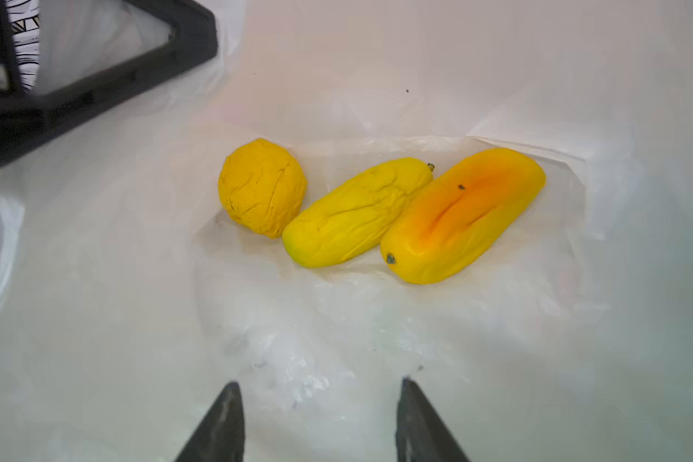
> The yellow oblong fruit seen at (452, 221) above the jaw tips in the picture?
Yes.
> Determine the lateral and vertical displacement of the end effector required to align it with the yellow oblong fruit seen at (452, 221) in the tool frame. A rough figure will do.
Right: 8 centimetres, down: 3 centimetres.
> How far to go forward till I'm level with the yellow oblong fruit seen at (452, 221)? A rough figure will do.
13 centimetres.
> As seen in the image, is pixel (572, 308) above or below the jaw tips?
Above.
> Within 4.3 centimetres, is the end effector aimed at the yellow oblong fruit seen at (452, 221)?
No.
